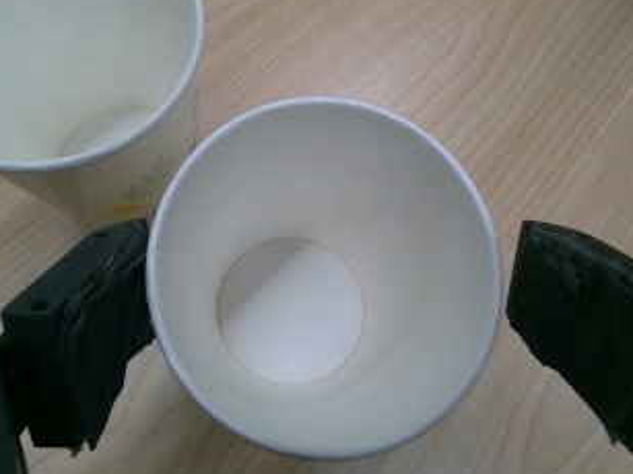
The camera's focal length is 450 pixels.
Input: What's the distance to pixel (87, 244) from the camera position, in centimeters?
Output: About 8.0 cm from the camera.
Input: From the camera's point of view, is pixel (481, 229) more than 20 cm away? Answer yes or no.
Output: no
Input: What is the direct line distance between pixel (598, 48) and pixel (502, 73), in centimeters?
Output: Roughly 5.4 cm in a straight line.
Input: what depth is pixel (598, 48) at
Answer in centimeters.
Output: Approximately 22.2 cm.
